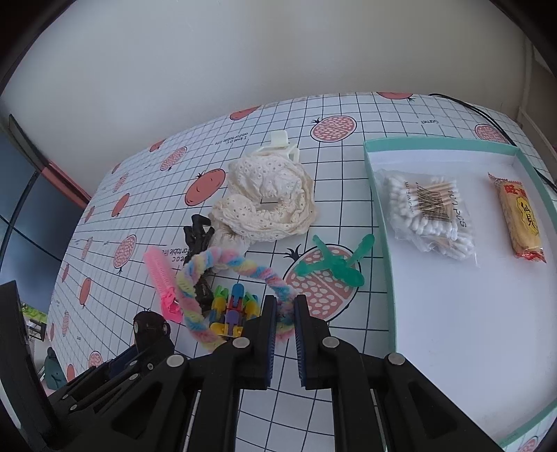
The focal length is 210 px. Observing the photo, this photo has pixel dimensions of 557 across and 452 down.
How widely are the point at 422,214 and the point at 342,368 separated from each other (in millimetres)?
122

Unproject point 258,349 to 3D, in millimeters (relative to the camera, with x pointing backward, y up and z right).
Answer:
(-76, -41, -9)

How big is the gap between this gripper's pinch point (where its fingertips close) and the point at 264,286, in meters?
0.057

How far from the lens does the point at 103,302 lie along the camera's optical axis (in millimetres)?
262

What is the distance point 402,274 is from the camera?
14.4cm

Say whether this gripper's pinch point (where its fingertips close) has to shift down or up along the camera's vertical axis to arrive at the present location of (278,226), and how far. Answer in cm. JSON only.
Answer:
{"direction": "up", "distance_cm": 5.1}

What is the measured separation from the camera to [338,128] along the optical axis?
0.254m

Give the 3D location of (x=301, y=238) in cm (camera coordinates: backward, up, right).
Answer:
(-19.4, 0.5, 1.9)

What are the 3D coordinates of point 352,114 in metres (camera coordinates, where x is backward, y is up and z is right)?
(-0.262, 0.191, 0.105)

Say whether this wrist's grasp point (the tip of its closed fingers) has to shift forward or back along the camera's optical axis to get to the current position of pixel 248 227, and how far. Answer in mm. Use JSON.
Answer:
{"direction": "forward", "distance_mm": 44}

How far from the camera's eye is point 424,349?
0.371ft

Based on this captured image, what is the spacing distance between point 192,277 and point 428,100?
16.12 inches

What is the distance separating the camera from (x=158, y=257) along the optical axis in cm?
22.4

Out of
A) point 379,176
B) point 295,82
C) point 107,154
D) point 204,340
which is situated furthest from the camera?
point 107,154

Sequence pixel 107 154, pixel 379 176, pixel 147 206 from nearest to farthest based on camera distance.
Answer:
pixel 379 176 → pixel 147 206 → pixel 107 154

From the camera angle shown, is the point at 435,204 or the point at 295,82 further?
the point at 295,82

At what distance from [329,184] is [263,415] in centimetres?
22.4

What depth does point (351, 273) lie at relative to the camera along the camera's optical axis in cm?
15.4

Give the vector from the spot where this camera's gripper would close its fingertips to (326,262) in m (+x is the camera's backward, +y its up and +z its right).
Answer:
(-0.036, 0.022, 0.035)

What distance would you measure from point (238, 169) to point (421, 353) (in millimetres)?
201

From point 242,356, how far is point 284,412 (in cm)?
10.4

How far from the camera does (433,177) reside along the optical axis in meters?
0.143

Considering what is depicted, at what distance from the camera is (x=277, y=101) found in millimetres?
414

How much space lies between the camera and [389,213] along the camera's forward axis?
0.481 feet

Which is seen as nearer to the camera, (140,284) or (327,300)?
(327,300)

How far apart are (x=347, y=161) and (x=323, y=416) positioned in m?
0.247

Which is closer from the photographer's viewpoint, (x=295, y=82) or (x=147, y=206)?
(x=147, y=206)
